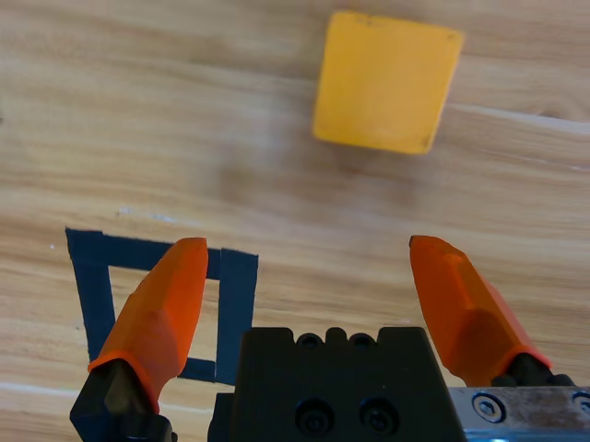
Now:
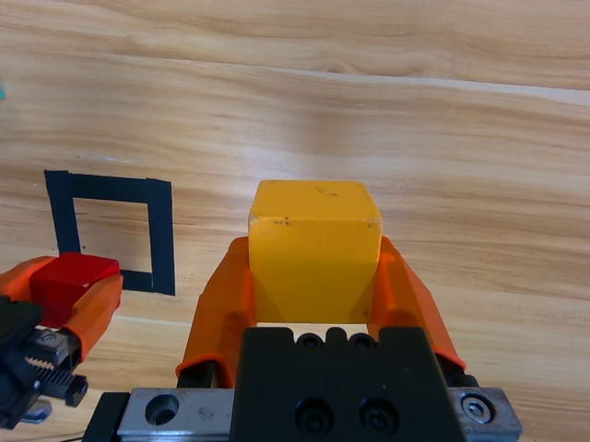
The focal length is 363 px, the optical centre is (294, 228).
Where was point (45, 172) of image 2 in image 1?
[67, 231]
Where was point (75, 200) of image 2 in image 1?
[111, 269]
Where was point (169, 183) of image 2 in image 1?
[255, 257]
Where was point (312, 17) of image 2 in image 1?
[542, 23]
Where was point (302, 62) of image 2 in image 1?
[503, 97]
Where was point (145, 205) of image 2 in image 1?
[216, 283]
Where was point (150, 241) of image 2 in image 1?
[218, 326]
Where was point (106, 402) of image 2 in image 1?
on the gripper
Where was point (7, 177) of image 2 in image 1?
[10, 234]
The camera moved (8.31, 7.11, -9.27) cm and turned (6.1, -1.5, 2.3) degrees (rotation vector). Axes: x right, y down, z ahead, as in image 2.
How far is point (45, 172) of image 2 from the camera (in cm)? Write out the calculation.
Match in image 1: (67, 231)
Lens distortion: small
Without the rotation = (67, 231) rotated by (-6.1, 1.5, -2.3) degrees = (79, 278)
Disparity in y = 278 - 172 = 106 px
Pixels from centre = 278 - 228 = 50 px
Depth = (focal length * move down - pixels from centre * move ahead) / disparity = (363 * 7.11 - 50 * (-9.27)) / 106 = (2580.93 - (-463.5)) / 106 = 3044.43 / 106 = 28.7 cm
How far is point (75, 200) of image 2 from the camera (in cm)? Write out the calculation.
Match in image 1: (111, 269)
Lens distortion: small
Without the rotation = (111, 269) rotated by (-6.1, 1.5, -2.3) degrees = (122, 315)
Disparity in y = 315 - 200 = 115 px
Pixels from centre = 315 - 228 = 87 px
Depth = (focal length * move down - pixels from centre * move ahead) / disparity = (363 * 7.11 - 87 * (-9.27)) / 115 = (2580.93 - (-806.49)) / 115 = 3387.42 / 115 = 29.5 cm
